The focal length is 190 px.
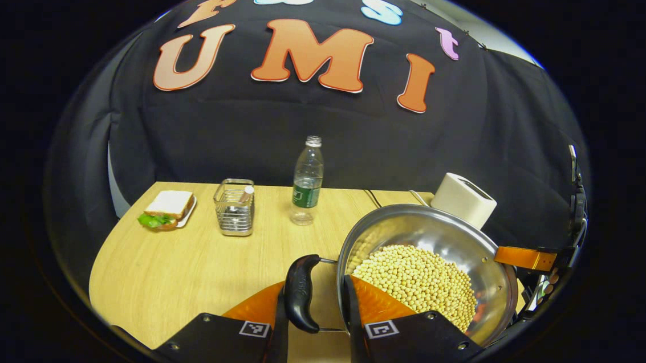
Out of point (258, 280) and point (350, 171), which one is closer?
point (258, 280)

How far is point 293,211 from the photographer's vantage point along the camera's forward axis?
42.5 centimetres

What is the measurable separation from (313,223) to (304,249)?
0.322 feet

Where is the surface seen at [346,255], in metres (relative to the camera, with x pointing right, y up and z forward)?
(0.021, -0.073, 0.147)

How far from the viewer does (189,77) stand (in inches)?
15.95

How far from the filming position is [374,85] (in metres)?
0.56

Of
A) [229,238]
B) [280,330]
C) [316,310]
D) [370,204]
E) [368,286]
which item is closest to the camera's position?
[280,330]

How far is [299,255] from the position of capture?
0.33 meters

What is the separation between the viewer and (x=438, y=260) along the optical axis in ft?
0.71

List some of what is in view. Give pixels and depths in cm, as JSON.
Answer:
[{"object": "plate", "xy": [186, 217], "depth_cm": 33.7}]

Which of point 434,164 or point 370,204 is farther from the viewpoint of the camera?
point 434,164

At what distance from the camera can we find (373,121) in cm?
64.0

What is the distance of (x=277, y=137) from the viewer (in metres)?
0.60

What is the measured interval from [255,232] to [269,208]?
106 mm

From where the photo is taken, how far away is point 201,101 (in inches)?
18.44

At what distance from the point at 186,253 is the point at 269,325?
32.5cm

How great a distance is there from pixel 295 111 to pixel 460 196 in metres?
0.63

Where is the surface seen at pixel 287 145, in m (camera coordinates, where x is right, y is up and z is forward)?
(-0.123, 0.147, 0.622)
